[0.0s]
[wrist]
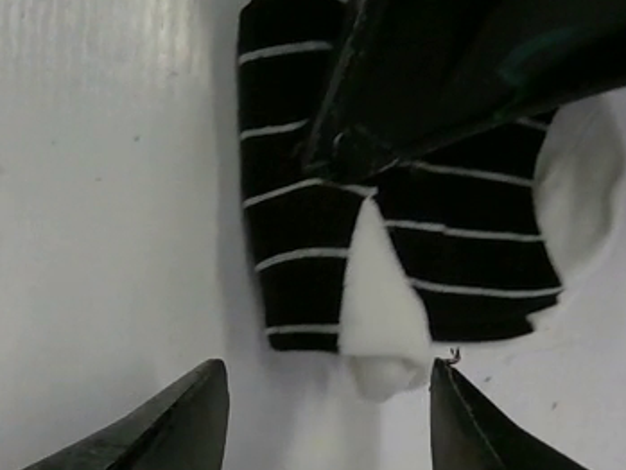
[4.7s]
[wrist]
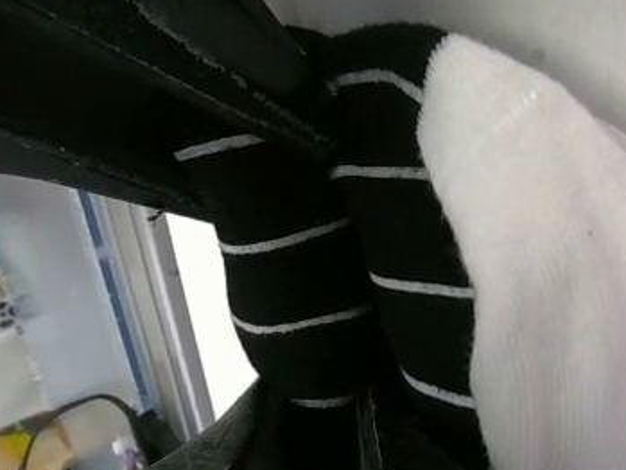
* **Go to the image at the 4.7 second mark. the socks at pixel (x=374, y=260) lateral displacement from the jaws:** 0.9 cm to the right
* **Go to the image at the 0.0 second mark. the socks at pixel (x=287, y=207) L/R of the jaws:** Left
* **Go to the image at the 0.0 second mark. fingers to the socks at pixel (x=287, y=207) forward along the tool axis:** 4.1 cm
